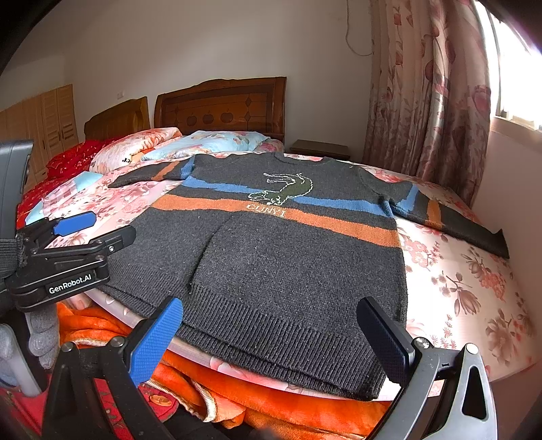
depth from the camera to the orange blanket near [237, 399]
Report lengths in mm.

The orange blanket near [237, 399] sits about 148 mm away.

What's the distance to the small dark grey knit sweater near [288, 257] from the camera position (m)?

Estimated at 0.246 m.

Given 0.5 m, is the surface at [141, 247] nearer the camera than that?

yes

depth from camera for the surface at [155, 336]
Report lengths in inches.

Somewhere near 3.0 in.

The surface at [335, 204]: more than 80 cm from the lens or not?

no

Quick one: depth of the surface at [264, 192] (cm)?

37.3 cm from the camera.

